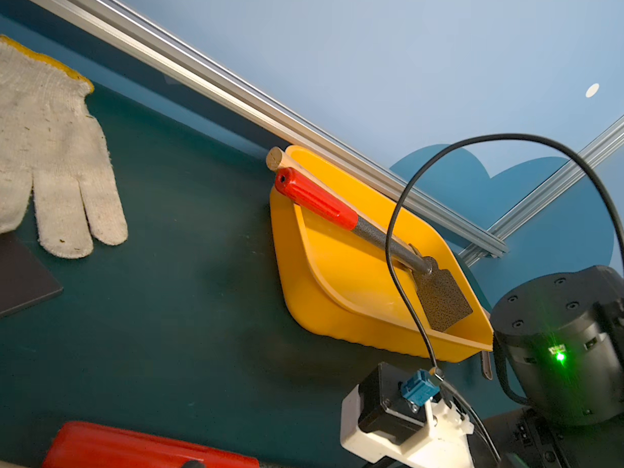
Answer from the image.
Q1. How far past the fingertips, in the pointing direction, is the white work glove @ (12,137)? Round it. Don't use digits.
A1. Twenty-one centimetres.

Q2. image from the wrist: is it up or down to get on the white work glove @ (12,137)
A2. Up.

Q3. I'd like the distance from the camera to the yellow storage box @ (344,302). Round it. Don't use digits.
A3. Thirty centimetres.

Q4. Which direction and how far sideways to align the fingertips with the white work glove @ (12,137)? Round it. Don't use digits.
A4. Twenty-five centimetres left.

